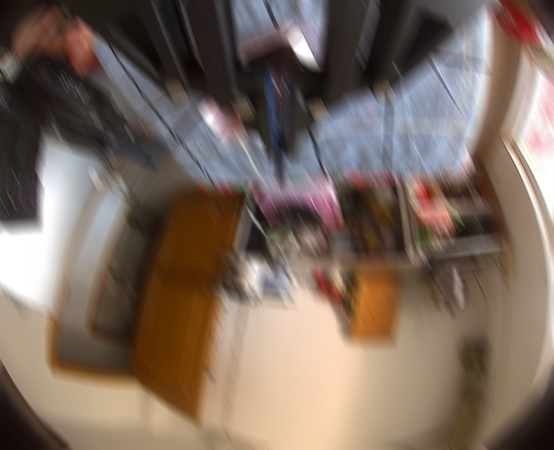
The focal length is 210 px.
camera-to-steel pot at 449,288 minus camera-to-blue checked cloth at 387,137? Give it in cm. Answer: It's 46.9 cm deeper.
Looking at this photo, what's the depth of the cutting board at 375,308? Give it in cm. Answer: I'd say 119.6 cm.
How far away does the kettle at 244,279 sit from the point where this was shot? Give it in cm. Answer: That's 117.7 cm.
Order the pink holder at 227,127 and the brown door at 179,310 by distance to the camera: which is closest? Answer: The closer one is the pink holder.
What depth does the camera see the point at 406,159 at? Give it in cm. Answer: Roughly 42.6 cm from the viewpoint.
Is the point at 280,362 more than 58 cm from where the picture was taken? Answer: Yes
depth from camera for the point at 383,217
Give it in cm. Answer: That's 141.8 cm.
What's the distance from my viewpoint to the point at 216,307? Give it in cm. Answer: About 124.6 cm.
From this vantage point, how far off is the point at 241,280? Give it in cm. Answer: That's 117.8 cm.
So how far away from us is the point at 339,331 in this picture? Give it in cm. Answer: I'd estimate 124.9 cm.
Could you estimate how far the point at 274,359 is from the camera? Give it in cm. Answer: The camera is 125.6 cm from the point at 274,359.
